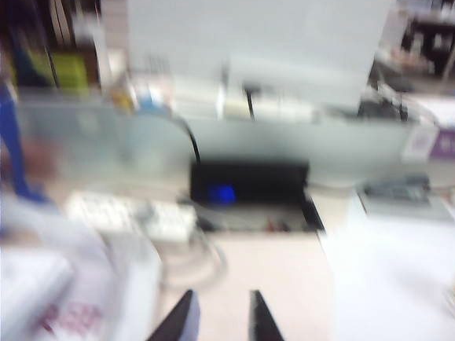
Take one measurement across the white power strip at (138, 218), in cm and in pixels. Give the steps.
Actual size ≈ 20.1 cm
Endpoints: (66, 208), (194, 226)
Size in the image = sqrt((194 - 66)^2 + (226 - 208)^2) = 129 px
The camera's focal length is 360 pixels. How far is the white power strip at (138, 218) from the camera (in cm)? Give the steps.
Distance = focal length * actual size / size in the image = 360 * 20.1 / 129 = 56.1 cm
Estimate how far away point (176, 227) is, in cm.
54.5
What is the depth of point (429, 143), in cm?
73.6
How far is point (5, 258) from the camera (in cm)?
42.7
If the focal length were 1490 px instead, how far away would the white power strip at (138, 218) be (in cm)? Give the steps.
Distance = focal length * actual size / size in the image = 1490 * 20.1 / 129 = 232.2 cm
